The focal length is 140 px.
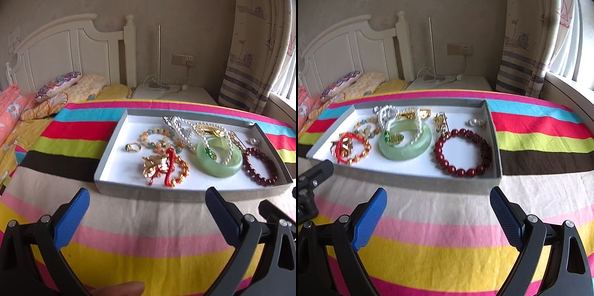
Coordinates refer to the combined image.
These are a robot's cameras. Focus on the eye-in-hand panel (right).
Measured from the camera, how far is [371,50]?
2.645 ft

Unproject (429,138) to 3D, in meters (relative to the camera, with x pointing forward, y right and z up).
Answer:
(0.193, -0.022, 0.013)

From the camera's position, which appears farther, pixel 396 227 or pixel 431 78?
pixel 431 78

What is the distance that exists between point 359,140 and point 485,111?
0.21 m

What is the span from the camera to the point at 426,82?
33.74 inches

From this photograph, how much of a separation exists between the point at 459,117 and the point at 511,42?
639 millimetres

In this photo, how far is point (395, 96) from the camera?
35.5 centimetres

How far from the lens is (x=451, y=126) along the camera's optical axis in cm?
23.3

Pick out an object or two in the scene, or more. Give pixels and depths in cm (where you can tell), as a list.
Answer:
- grey tray (495, 147): 15.9 cm
- red-and-gold string bracelet (351, 147)
- window ledge (578, 102)
- dark red bead bracelet (462, 153)
- green jade bangle (405, 149)

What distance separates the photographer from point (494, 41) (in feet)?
2.47

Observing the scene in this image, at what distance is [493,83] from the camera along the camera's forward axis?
933 mm

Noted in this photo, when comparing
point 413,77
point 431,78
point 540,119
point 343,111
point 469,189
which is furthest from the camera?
point 413,77

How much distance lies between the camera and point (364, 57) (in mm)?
840

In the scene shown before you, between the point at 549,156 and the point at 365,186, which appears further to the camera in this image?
the point at 549,156

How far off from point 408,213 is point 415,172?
0.170ft

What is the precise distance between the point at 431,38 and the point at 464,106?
31.03 inches

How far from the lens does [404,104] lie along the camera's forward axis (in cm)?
26.7

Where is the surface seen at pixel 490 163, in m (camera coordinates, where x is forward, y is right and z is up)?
(0.165, 0.052, -0.018)
